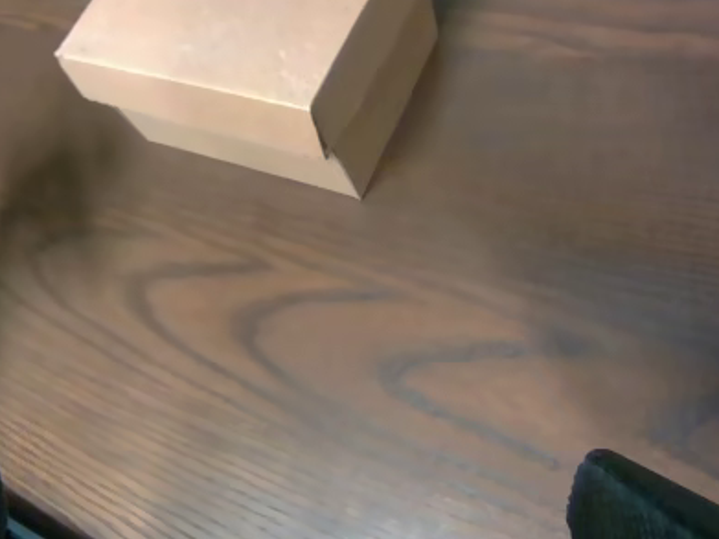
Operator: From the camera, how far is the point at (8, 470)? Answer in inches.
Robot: 15.1
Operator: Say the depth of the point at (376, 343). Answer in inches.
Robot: 13.9
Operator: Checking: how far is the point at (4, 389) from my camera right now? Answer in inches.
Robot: 16.1
